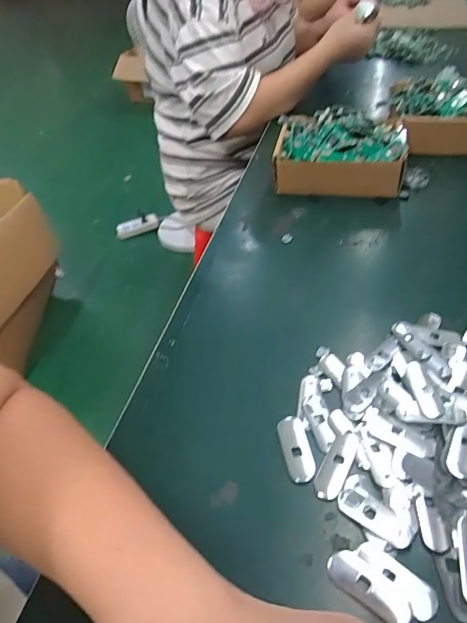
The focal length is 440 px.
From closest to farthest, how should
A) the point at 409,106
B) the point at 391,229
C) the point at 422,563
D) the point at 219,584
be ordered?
the point at 219,584, the point at 422,563, the point at 391,229, the point at 409,106

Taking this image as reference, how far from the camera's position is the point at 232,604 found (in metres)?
0.201

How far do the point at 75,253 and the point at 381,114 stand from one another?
4.149ft

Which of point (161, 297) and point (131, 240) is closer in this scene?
point (161, 297)

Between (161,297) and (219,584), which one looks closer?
(219,584)

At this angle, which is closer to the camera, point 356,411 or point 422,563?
point 422,563

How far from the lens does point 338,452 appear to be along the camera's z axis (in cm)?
32.1

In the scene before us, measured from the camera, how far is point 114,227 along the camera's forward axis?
1.714 metres

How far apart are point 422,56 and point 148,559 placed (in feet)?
3.402

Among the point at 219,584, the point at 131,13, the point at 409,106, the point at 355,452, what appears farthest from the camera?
the point at 131,13

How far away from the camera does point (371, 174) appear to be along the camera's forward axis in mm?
538

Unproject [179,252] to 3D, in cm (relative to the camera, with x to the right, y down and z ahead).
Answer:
(-19.8, -22.0, 163.8)

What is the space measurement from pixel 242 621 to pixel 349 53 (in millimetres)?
854

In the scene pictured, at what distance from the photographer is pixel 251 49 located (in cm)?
76.0

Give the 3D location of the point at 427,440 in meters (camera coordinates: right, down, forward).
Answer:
(0.139, 0.092, 0.313)

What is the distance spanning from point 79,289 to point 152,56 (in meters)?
0.919

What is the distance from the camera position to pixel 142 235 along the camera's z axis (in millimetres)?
1685

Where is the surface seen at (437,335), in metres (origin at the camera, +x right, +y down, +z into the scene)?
(0.183, 0.021, 0.387)

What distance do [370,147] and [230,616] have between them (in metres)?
0.508

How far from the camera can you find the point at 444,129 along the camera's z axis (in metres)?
0.582

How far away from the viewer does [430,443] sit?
311mm

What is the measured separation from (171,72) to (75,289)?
948mm

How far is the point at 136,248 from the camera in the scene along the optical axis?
1663mm
